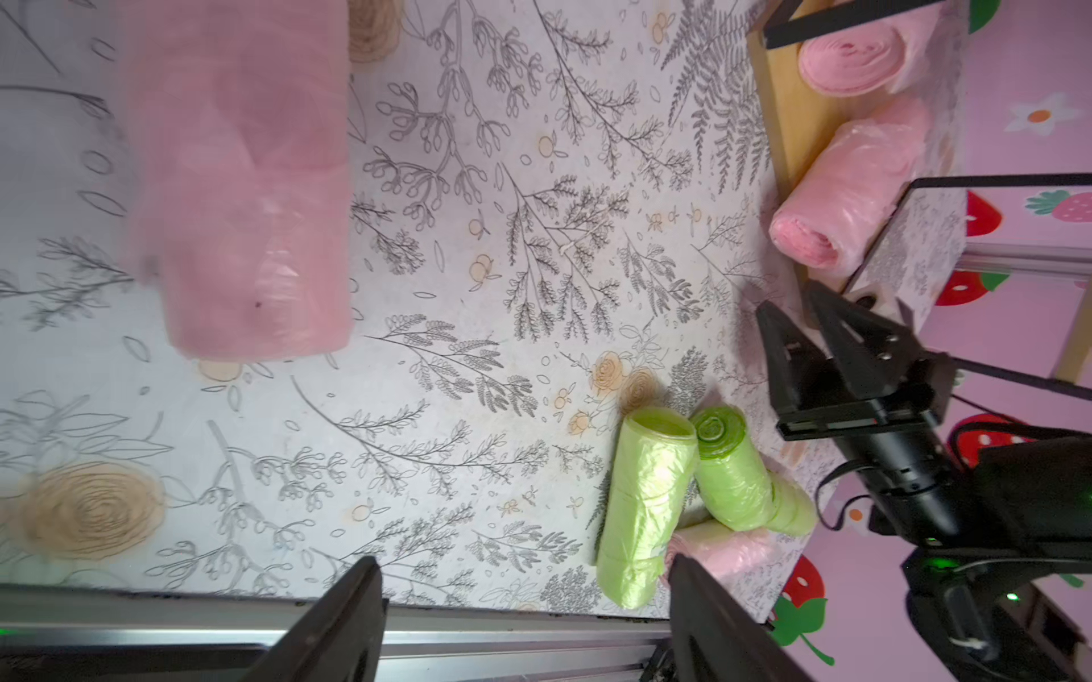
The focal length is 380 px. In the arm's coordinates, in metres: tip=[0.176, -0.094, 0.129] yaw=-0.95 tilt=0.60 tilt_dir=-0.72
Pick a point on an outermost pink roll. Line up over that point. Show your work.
Outermost pink roll: pixel (233, 69)
Where the gripper would land: (400, 393)
Error right in the picture ≈ -0.039 m
Error up in the picture ≈ 0.112 m
Picture right, in the arm's axes = (cos(yaw), sin(yaw)) = (cos(-0.95), sin(-0.95)) = (0.582, -0.813)
Picture up, in the arm's axes = (-sin(yaw), cos(yaw)) = (0.813, 0.582)
Move = error right × picture right + error up × picture up = -0.039 × (0.582, -0.813) + 0.112 × (0.813, 0.582) = (0.068, 0.097) m
Target = tip + move = (0.176, -0.094) + (0.068, 0.097) = (0.244, 0.003) m
Length of the move = √(0.068² + 0.097²) = 0.118 m
Already lined up (within 0.02 m)? 0.118 ≥ 0.02, so no
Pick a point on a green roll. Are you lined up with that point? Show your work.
Green roll: pixel (657, 441)
Where the gripper would land: (400, 393)
Error right in the picture ≈ 0.152 m
Error up in the picture ≈ -0.058 m
Picture right, in the arm's axes = (cos(yaw), sin(yaw)) = (cos(-0.95), sin(-0.95)) = (0.582, -0.813)
Picture up, in the arm's axes = (-sin(yaw), cos(yaw)) = (0.813, 0.582)
Move = error right × picture right + error up × picture up = 0.152 × (0.582, -0.813) + (-0.058) × (0.813, 0.582) = (0.041, -0.157) m
Target = tip + move = (0.176, -0.094) + (0.041, -0.157) = (0.217, -0.251) m
Length of the move = √(0.041² + (-0.157)²) = 0.162 m
Lined up (within 0.02 m)? 0.162 ≥ 0.02, so no
